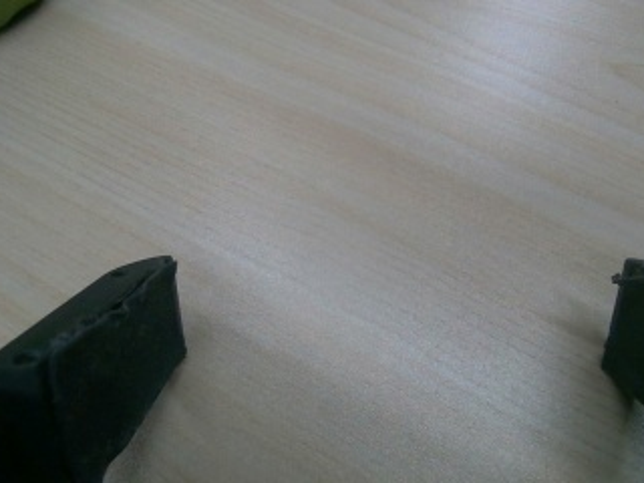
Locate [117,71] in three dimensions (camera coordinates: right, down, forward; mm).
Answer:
(-64, -53, 141)

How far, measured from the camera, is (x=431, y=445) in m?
0.089

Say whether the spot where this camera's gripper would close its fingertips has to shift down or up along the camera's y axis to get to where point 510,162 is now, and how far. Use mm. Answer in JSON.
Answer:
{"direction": "up", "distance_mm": 29}

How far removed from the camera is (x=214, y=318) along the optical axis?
0.104 meters

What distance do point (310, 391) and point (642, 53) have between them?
146 mm

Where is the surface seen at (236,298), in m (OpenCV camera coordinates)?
(-0.020, 0.014, 0.105)

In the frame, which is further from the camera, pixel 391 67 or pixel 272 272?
pixel 391 67

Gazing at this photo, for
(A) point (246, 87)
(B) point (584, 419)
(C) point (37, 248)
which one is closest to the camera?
(B) point (584, 419)

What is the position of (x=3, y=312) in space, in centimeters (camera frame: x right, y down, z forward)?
(-7.4, 1.7, 10.7)

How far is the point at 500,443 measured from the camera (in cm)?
8.8

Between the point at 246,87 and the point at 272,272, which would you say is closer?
the point at 272,272

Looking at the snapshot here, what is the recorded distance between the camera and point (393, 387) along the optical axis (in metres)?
0.094

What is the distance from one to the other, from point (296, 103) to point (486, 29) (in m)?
0.070

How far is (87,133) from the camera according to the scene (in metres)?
0.130

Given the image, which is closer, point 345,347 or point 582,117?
point 345,347

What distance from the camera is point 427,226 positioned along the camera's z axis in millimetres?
111

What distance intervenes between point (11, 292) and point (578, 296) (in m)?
0.136

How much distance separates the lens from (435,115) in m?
0.126

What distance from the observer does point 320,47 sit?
0.141 meters

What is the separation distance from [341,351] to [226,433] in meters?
0.029

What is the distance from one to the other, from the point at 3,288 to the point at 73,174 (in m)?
0.034

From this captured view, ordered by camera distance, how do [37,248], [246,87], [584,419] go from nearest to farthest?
1. [584,419]
2. [37,248]
3. [246,87]

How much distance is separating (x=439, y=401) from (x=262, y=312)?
0.044 m

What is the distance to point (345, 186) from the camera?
11.8 cm

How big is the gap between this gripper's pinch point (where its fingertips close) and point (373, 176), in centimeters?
2.5

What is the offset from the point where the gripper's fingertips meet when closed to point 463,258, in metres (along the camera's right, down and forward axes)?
(0.019, -0.002, -0.005)

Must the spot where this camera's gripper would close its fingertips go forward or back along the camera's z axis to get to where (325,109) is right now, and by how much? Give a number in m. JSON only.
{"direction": "forward", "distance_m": 0.018}
